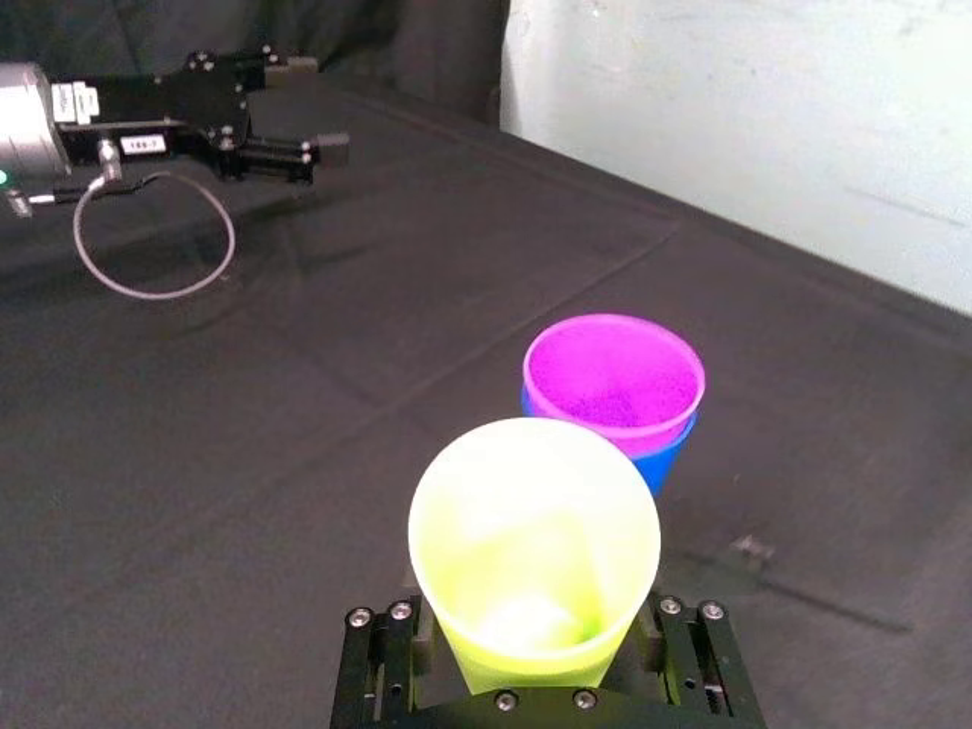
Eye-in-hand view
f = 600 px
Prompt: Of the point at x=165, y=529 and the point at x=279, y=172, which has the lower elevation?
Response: point at x=165, y=529

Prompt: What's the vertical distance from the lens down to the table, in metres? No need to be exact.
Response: 0.24

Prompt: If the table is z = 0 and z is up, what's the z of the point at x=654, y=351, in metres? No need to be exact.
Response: 0.09

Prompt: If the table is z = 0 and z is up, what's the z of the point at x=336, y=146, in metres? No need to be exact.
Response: 0.10

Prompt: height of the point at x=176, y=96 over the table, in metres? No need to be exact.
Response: 0.13

